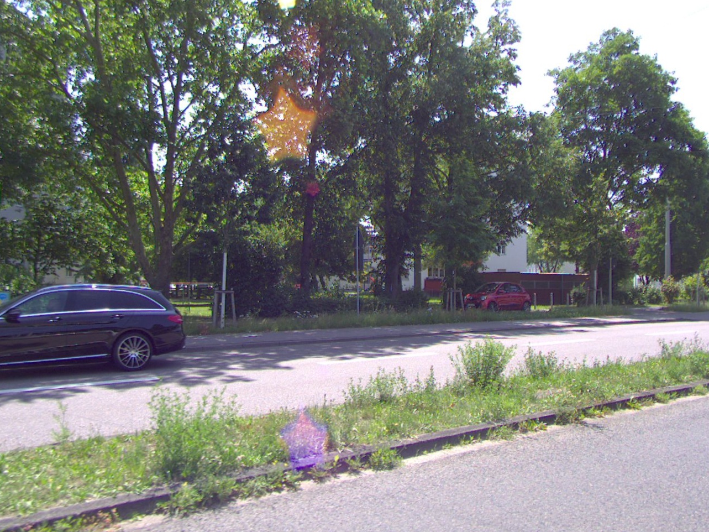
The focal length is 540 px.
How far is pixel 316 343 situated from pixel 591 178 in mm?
20958

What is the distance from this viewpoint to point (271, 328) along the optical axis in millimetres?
15502

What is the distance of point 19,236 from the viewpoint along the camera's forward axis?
1191 inches

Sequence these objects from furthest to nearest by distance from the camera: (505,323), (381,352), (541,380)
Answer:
(505,323) → (381,352) → (541,380)

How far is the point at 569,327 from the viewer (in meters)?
17.5

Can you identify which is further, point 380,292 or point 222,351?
point 380,292

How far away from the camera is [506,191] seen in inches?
1068

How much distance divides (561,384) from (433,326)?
1032 cm

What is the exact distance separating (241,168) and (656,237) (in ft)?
159

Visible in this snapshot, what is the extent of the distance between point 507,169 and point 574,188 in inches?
464

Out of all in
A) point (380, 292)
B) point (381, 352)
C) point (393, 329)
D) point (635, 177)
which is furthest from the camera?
point (635, 177)

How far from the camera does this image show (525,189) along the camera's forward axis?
27294 mm

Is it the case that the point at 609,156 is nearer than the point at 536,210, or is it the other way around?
the point at 536,210

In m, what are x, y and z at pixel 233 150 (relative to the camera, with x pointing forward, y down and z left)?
(15.12, -3.12, 3.42)

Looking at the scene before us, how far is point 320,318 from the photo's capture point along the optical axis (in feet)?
57.7

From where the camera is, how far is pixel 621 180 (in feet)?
125

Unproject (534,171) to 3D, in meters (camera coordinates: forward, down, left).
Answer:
(29.48, -4.77, -9.42)

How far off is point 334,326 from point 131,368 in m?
7.86

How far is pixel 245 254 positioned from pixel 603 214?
17.7 metres

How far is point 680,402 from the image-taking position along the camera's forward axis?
21.7 ft

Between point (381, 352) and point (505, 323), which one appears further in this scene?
point (505, 323)

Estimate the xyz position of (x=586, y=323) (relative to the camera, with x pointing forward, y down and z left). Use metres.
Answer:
(19.37, 1.90, -7.96)

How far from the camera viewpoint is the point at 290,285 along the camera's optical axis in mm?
22344
